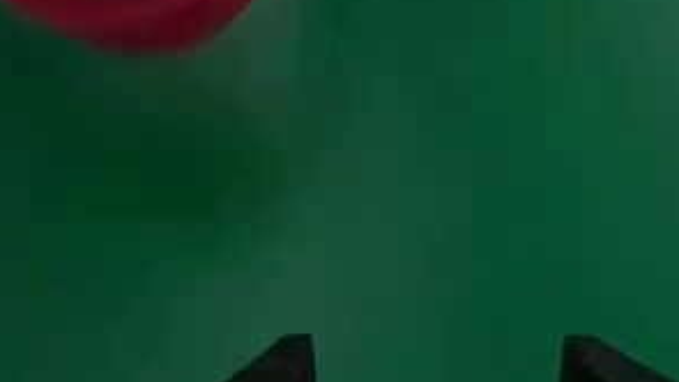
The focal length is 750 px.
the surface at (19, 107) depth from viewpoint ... 0.381 m
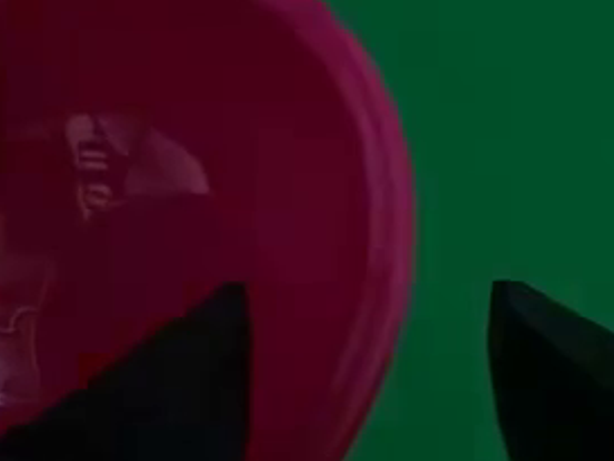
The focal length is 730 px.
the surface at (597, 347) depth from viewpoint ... 0.084 m
